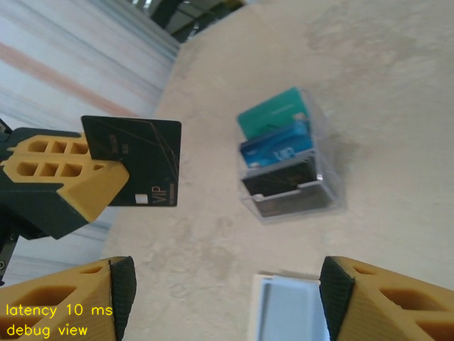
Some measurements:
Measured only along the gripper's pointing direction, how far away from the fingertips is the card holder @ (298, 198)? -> 0.176 metres
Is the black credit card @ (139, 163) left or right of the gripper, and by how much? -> left 0.057 metres
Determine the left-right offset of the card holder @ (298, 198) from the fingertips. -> right 0.072 metres
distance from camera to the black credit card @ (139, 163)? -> 0.178 metres
